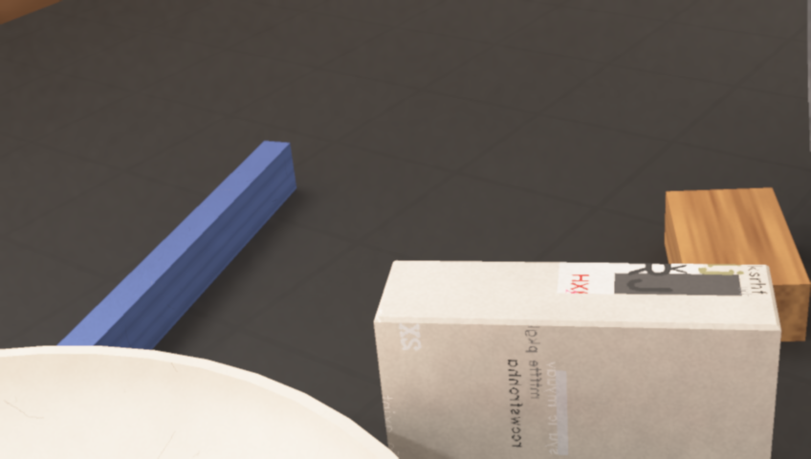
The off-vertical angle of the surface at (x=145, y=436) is 57 degrees.
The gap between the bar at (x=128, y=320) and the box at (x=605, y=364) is 79 millimeters.
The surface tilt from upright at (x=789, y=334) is 0 degrees.
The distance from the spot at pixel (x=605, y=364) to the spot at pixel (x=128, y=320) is 132 millimeters.
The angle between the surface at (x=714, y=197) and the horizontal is 0 degrees.
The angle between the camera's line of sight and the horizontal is 29 degrees.
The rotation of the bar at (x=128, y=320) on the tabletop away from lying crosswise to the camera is 70 degrees.
